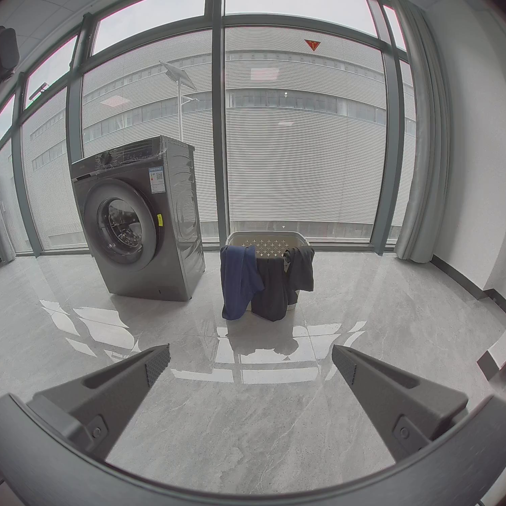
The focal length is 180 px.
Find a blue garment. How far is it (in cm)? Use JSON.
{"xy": [240, 278], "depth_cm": 71.0}
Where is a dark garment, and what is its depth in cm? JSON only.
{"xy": [269, 303], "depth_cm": 77.5}
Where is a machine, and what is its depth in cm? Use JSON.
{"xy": [136, 189], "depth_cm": 64.2}
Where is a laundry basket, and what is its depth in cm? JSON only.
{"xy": [271, 243], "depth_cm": 97.2}
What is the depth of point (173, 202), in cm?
73.2
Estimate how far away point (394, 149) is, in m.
1.068
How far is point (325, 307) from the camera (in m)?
0.903
